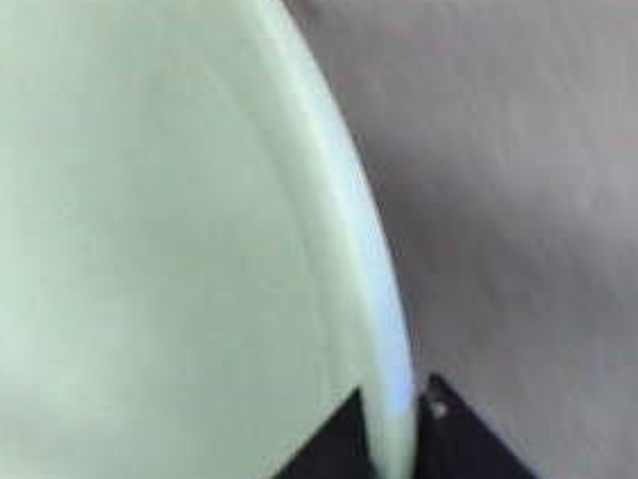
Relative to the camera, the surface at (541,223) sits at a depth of 30.7 cm.
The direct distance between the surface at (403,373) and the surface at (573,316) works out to 19.7 cm.
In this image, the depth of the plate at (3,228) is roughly 21.1 cm.
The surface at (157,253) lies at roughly 18.2 cm from the camera.
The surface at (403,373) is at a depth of 11.2 cm.
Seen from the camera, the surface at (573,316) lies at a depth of 29.8 cm.
